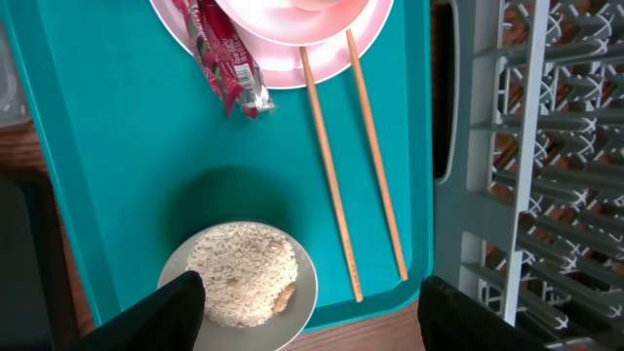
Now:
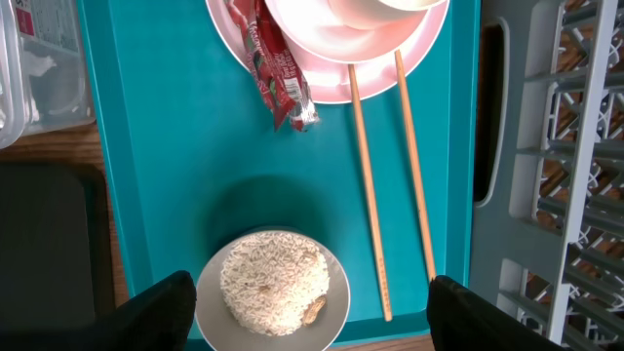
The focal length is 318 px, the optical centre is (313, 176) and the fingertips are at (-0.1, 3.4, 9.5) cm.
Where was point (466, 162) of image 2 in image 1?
[424, 141]
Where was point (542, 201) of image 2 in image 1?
[498, 174]
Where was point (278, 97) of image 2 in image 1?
[225, 83]
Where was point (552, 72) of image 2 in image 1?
[498, 47]
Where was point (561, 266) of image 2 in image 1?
[513, 235]
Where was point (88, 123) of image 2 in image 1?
[23, 122]
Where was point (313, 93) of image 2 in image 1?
[266, 78]
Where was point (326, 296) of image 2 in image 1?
[295, 284]
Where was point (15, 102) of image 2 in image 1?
out of view
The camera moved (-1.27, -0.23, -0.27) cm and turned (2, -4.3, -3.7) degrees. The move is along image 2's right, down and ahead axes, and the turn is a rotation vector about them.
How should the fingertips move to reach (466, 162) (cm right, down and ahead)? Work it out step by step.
Same point in image 1: (424, 141)
Lens distortion: small
With the camera's turn undone = (424, 141) rotated by (-2, 4.3, 3.7) degrees = (453, 160)
Shift in x = 453 - 466 = -13 px
Pixels from centre = 453 - 313 = 140 px
Depth = (focal length * move right - pixels from centre * move ahead) / shift = (318 * (-1.27) - 140 * (-0.27)) / (-13) = (-403.86 - (-37.8)) / (-13) = -366.06 / (-13) = 28.2 cm
Right of the camera = (x - centre x) * depth / focal length = (466 - 313) * 28.2 / 318 = 13.6 cm
Down from the camera = (y - centre y) * depth / focal length = (162 - 176) * 28.2 / 318 = -1.2 cm
From the fingertips = (right, down, depth) - fingertips = (13.6, -1.2, 28.2) - (-0.1, 3.4, 9.5) = (13.7, -4.6, 18.7) cm
If I closed now, would that point be between the fingertips? no
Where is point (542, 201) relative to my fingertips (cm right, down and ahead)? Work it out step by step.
Same point in image 1: (498, 174)
Lens distortion: small, but the point shifts too little to triangulate reliably
Estimated depth: about 23.4 cm
Right of the camera: about 17.1 cm
Down from the camera: about 1.8 cm
From the fingertips = (right, down, depth) - fingertips = (17.1, 1.8, 23.4) - (-0.1, 3.4, 9.5) = (17.2, -1.6, 13.9) cm
If I closed now, would that point be between the fingertips? no
